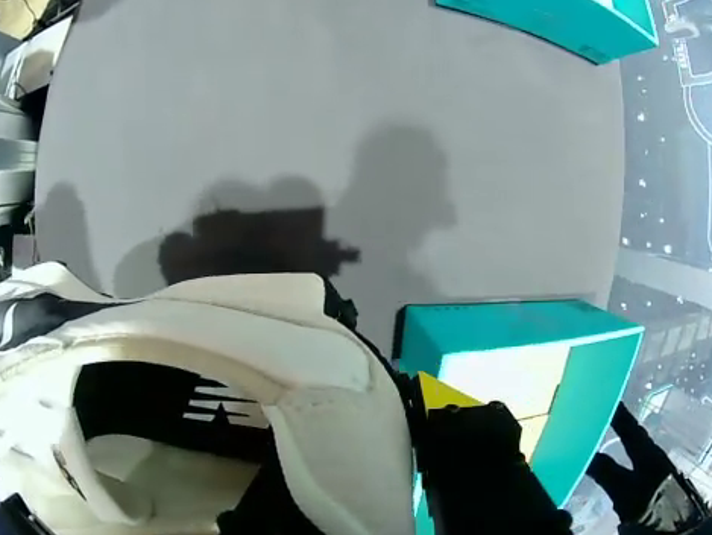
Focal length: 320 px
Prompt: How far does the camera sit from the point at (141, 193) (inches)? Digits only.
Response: 13.4

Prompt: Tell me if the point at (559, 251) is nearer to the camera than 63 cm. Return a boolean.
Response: true

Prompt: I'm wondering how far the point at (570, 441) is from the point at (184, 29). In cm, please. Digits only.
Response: 84.9

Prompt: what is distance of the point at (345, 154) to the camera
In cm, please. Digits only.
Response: 35.4

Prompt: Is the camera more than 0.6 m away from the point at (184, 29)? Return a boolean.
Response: false

